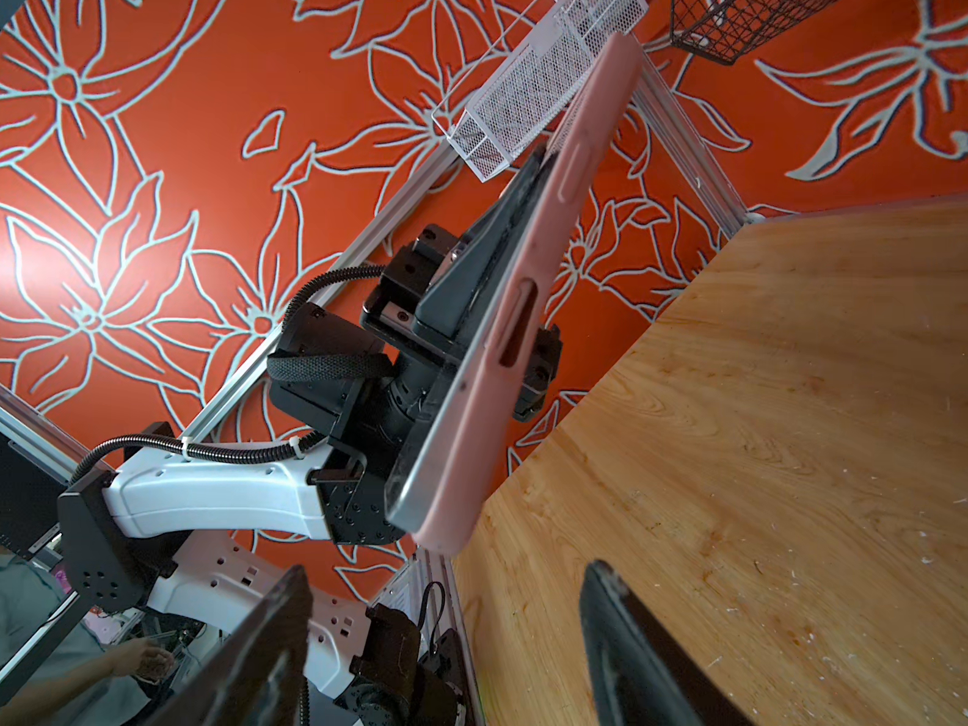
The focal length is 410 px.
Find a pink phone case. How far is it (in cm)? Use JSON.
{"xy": [484, 394], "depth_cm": 9.2}
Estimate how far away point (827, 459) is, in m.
0.354
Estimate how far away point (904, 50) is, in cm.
40.7
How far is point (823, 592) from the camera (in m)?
0.297
